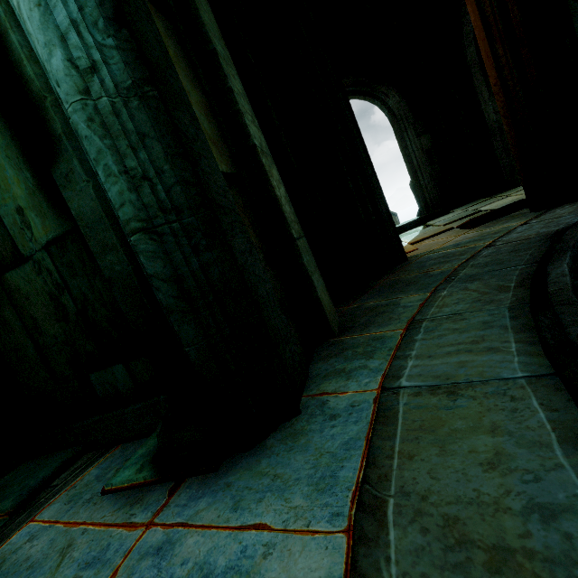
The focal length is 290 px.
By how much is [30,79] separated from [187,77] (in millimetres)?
912

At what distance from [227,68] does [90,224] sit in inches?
69.0

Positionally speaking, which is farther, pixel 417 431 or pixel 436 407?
pixel 436 407

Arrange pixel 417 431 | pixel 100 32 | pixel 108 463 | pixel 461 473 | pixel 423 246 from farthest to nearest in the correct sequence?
pixel 423 246, pixel 108 463, pixel 100 32, pixel 417 431, pixel 461 473

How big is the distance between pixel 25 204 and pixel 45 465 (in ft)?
6.74

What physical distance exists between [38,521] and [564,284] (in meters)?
3.28

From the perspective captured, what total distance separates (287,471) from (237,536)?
0.29 meters

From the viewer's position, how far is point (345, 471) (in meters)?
1.10

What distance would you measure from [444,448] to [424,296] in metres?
1.74

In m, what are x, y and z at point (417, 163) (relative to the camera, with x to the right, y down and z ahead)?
(3.99, -3.90, 8.95)

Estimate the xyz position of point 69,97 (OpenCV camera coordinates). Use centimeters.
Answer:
(-95, -83, 124)

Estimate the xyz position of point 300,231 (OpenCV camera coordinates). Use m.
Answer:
(0.11, -0.54, 2.71)

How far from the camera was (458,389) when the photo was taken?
127 cm

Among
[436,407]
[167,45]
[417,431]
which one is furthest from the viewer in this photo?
[167,45]

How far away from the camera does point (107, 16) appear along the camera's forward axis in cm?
132

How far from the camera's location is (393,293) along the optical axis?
3.06 metres

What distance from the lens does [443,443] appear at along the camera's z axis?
104 cm

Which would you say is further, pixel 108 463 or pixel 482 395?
pixel 108 463

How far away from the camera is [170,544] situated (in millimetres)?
1117

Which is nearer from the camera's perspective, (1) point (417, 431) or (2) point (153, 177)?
(1) point (417, 431)

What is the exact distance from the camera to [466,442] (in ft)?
3.30

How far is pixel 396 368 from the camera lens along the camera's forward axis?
1.65m

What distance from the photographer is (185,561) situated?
102 cm
